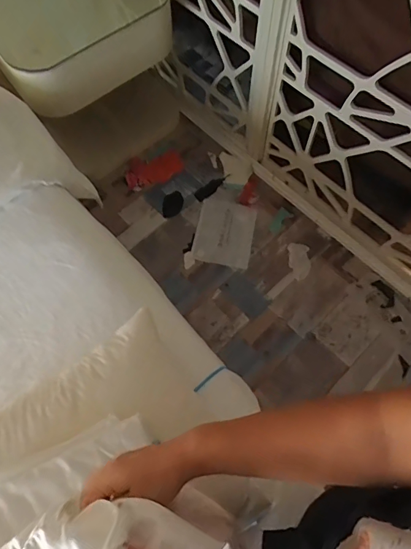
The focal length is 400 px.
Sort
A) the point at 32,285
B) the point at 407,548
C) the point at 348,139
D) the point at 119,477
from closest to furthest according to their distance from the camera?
the point at 407,548 < the point at 119,477 < the point at 32,285 < the point at 348,139

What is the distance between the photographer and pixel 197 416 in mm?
732

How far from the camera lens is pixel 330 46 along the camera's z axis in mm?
959

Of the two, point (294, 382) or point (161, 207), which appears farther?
point (161, 207)

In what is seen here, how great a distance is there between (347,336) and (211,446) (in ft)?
3.244

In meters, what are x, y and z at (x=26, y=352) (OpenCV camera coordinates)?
(-0.365, 0.160, 0.820)

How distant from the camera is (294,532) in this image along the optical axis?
0.455 m

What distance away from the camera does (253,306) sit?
1336 millimetres

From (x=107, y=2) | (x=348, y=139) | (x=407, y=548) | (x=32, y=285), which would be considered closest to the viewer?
(x=407, y=548)

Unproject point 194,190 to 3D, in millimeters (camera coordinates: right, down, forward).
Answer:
(-40, -314, 1505)

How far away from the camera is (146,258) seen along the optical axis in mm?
1368

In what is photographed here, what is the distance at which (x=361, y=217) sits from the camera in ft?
4.304

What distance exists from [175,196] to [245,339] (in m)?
0.556

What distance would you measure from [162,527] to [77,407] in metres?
0.323

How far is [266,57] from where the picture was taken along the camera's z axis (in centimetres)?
110.5

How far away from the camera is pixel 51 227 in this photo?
3.034 feet

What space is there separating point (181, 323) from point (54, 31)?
3.502 feet

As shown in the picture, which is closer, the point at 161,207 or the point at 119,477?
the point at 119,477

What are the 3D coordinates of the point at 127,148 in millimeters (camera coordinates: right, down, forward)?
(-345, -561, 1787)

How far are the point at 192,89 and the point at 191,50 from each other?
0.245 meters

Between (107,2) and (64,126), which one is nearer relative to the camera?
(107,2)

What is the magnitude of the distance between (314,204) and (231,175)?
0.320 m

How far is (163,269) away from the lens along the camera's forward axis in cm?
137.3
